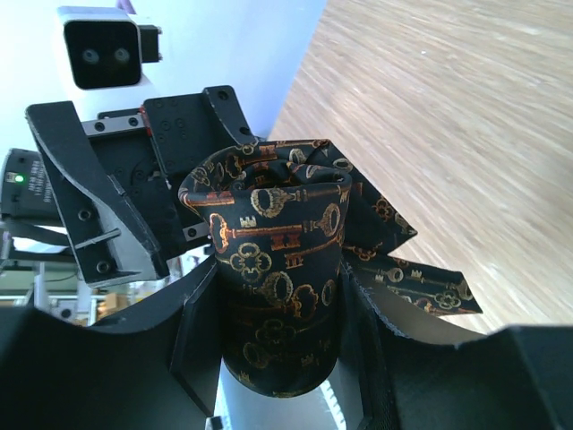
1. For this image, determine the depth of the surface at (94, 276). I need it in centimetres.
Somewhere near 18.9 centimetres.
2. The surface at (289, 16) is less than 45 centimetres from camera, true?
no
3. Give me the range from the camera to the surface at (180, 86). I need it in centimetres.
That's 68.6 centimetres.
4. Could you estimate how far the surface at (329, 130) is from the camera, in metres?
Around 0.557 metres.
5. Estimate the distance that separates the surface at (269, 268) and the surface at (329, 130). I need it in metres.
Around 0.484 metres.
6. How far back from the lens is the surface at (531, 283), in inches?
Around 11.4 inches.
